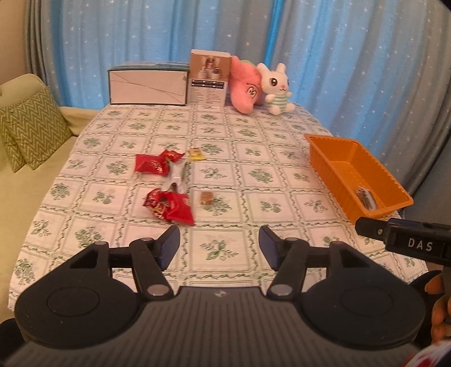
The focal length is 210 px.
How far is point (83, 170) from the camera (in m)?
0.374
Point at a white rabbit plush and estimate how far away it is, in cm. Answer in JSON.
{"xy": [274, 82], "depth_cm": 64.8}
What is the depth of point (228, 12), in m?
0.705
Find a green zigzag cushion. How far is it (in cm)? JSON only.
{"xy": [44, 133], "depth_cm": 83.8}
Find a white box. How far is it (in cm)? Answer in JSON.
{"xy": [141, 82], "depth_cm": 60.4}
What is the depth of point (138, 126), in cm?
53.1
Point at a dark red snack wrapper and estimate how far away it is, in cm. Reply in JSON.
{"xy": [168, 205], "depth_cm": 32.9}
